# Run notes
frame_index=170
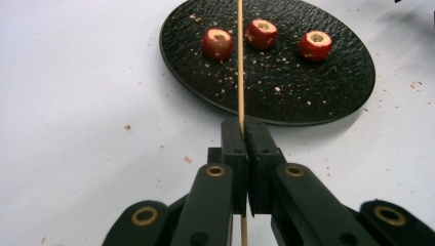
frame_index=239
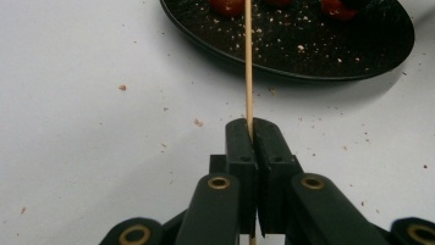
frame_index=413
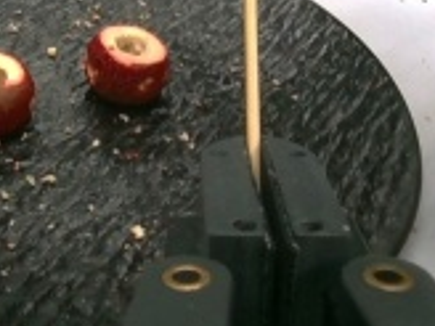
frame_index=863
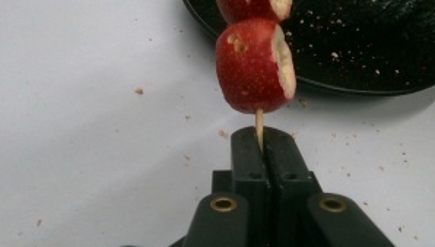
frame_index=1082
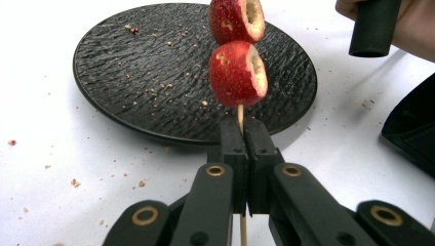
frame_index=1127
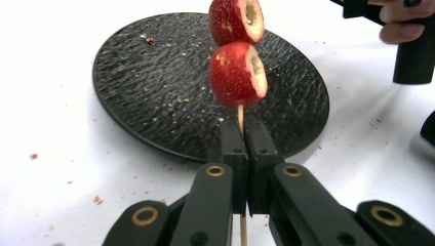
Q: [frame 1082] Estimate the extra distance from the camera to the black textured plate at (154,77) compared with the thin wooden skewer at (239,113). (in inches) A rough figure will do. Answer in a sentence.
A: Measured from the camera, the black textured plate at (154,77) sits behind the thin wooden skewer at (239,113) by 3 in.
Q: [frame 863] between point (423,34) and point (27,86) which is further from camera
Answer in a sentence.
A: Between point (423,34) and point (27,86), the more distant from the lens is point (423,34).
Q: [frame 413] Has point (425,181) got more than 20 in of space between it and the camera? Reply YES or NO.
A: NO
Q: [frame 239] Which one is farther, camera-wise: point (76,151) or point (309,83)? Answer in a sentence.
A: Measured from the camera, the farther of point (76,151) and point (309,83) is point (309,83).
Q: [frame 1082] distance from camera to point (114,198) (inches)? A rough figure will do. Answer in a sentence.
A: Seen from the camera, point (114,198) lies at a depth of 5 in.
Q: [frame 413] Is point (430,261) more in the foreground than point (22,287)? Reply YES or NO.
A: NO
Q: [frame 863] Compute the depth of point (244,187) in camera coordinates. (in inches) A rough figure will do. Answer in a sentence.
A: From where the picture was taken, point (244,187) is about 3 in away.
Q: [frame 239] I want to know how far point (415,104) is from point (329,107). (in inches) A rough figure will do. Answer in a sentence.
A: From point (415,104) to point (329,107) it is 3 in.
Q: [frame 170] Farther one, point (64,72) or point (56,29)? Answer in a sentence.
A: Between point (64,72) and point (56,29), the one lying at greater depth is point (56,29).
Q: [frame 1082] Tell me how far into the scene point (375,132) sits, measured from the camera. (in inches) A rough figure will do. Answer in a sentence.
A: Point (375,132) has a depth from the camera of 8 in.
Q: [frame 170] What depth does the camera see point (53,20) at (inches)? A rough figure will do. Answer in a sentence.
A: Point (53,20) is at a depth of 10 in.
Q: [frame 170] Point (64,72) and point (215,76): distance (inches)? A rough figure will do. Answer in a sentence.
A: The estimated distance from point (215,76) to point (64,72) is 5 in.
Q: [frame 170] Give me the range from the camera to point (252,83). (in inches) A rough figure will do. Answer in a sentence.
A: Point (252,83) is at a depth of 8 in.
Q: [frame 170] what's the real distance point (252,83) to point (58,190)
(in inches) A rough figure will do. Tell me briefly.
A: Straight-line distance, point (252,83) to point (58,190): 7 in.
